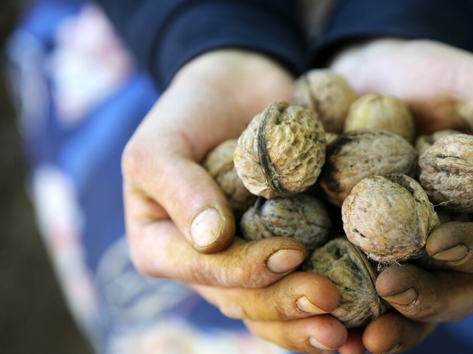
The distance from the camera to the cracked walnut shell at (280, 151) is 0.344 metres.
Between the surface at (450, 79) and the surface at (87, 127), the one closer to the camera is the surface at (450, 79).
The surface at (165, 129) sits 0.366 metres from the camera.
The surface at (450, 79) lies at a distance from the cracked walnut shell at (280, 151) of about 0.089 metres.
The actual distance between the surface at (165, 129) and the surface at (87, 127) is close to 0.139 metres.
